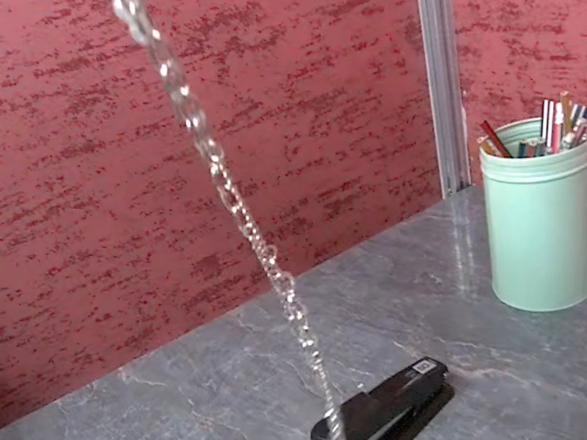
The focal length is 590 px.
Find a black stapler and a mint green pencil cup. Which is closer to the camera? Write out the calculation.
Black stapler: at (382, 415), depth ≈ 47.0 cm
Mint green pencil cup: at (540, 190), depth ≈ 53.8 cm
Compare the depths: 47.0 < 53.8
Answer: black stapler
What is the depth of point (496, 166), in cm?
55.1
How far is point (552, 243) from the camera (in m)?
0.562
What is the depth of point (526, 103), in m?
0.776
